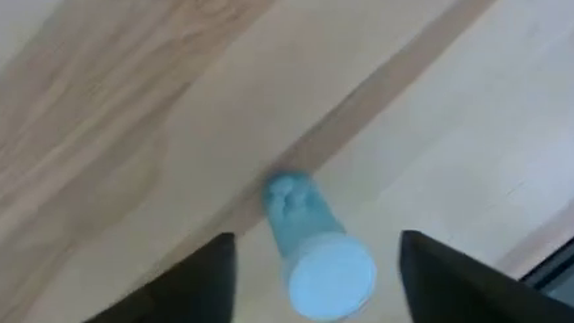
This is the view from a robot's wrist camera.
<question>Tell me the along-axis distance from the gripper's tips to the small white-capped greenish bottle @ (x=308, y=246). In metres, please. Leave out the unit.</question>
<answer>0.011</answer>
